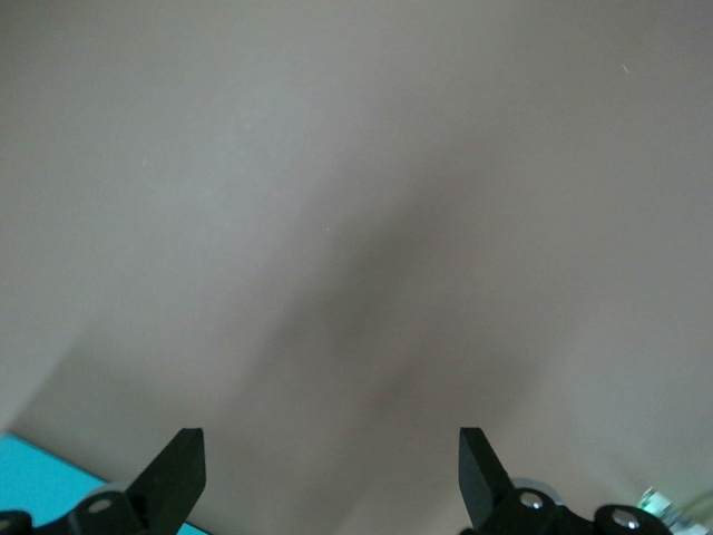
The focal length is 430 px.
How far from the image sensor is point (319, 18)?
1.245ft

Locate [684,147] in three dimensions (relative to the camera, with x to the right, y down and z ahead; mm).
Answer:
(349, -134, 461)

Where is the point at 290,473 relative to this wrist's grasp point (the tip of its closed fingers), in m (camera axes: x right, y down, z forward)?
(-0.064, 0.150, 0.291)

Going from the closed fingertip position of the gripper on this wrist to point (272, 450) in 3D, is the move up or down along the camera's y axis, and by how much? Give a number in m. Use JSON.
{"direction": "down", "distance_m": 0.124}

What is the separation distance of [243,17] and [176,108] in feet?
0.320

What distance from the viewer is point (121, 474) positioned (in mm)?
426

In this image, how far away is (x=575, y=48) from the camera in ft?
1.382

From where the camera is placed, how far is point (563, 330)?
477 mm

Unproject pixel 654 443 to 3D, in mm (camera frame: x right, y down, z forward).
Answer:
(364, 211, 528)

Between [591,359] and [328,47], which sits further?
[591,359]

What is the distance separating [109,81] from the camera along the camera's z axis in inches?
14.25

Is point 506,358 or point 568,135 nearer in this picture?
point 568,135

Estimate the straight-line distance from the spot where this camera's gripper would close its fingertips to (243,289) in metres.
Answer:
0.272

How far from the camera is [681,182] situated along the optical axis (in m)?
0.467

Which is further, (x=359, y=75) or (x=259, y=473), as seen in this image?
(x=259, y=473)

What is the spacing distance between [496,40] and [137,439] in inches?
20.49

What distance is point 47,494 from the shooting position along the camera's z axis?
372 mm

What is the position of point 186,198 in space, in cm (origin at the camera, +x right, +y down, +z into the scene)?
(-15.7, -6.6, 38.9)

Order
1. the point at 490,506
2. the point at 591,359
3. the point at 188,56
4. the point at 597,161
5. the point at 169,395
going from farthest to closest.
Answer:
the point at 591,359
the point at 597,161
the point at 169,395
the point at 188,56
the point at 490,506

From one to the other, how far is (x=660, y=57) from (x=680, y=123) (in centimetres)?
7.2

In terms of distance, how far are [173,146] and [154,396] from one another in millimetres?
237

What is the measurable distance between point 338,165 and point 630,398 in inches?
17.18

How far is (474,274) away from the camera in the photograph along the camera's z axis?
17.63 inches

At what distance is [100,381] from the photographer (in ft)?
1.335

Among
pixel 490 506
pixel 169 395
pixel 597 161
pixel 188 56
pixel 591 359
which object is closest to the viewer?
pixel 490 506

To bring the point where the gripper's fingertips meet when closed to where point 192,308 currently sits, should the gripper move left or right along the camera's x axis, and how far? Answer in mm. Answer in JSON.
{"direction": "left", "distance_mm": 149}

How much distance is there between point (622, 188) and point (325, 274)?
1.077ft
